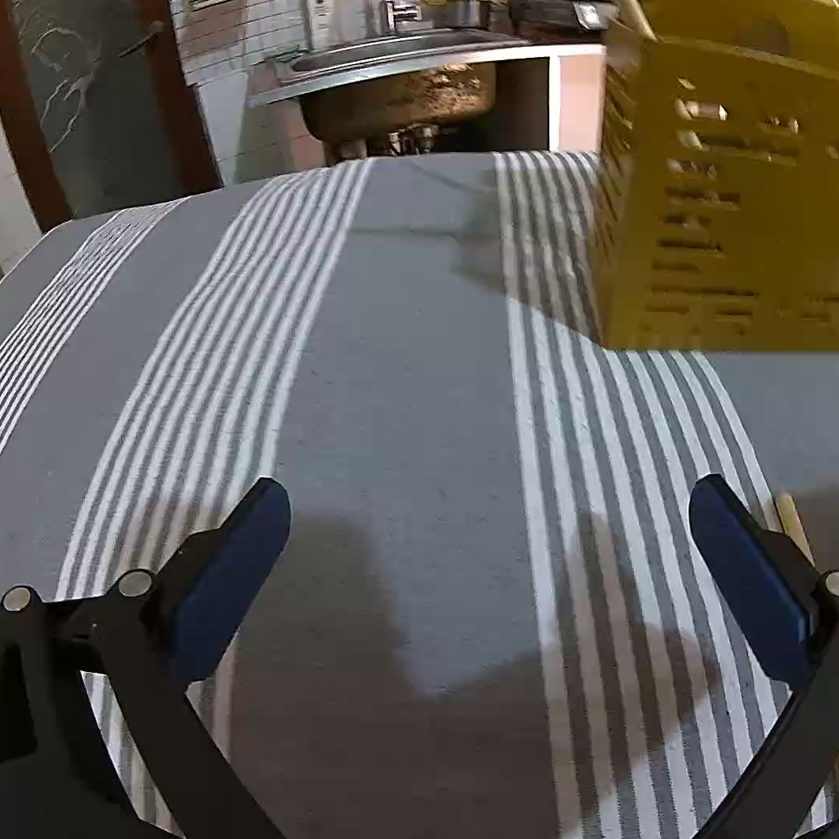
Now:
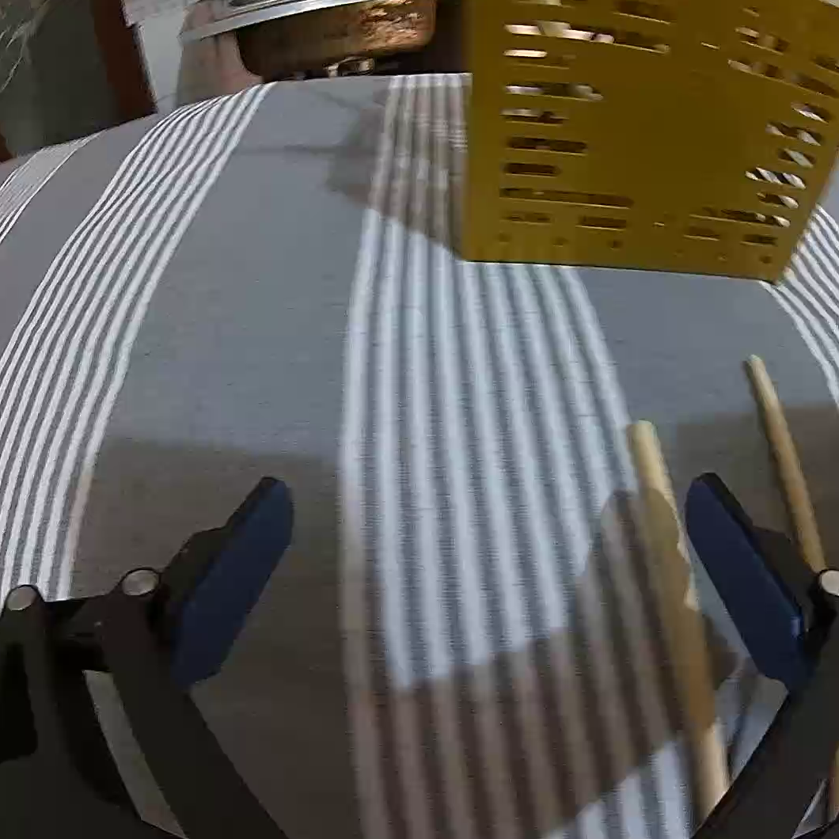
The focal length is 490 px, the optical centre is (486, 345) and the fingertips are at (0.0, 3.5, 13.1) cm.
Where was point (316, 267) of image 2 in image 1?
[471, 358]
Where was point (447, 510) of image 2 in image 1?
[629, 586]
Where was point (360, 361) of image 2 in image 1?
[534, 451]
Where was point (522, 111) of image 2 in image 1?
[669, 217]
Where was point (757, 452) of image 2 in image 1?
out of view
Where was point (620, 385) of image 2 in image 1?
[758, 462]
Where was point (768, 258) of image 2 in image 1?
out of view
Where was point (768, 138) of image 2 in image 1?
out of view
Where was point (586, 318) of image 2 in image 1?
[723, 402]
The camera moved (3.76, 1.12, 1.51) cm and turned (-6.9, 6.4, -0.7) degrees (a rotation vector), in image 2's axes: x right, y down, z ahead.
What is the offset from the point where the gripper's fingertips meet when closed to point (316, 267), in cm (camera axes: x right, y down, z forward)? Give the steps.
In image 1: (471, 358)
Lens distortion: too large to triangulate
Estimated depth ≈ 18.3 cm
Right of the camera ≈ -6.7 cm
Down from the camera ≈ -3.1 cm
Offset = (right, down, depth) - fingertips = (-6.7, -3.1, 18.3) - (0.0, 3.5, 13.1) = (-6.7, -6.6, 5.2) cm
If I closed now, would that point be between the fingertips? no
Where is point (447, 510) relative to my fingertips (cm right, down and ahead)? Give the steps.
In image 1: (629, 586)
Lens distortion: too large to triangulate
Estimated depth ≈ 12.5 cm
Right of the camera ≈ -1.0 cm
Down from the camera ≈ 4.4 cm
Offset = (right, down, depth) - fingertips = (-1.0, 4.4, 12.5) - (0.0, 3.5, 13.1) = (-1.0, 0.9, -0.6) cm
If I closed now, would that point be between the fingertips? yes
